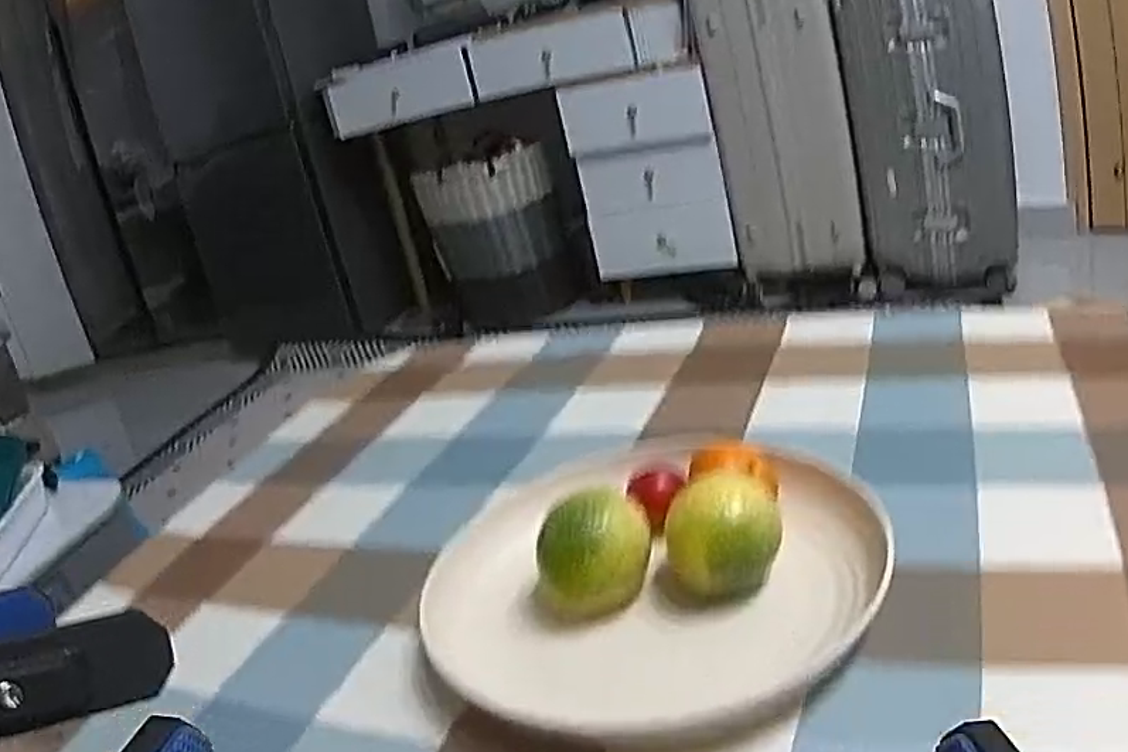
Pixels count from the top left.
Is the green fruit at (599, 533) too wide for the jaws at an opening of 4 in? No
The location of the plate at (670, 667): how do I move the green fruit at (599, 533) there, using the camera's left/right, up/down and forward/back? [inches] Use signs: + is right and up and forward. [1.1, -2.0, -0.7]
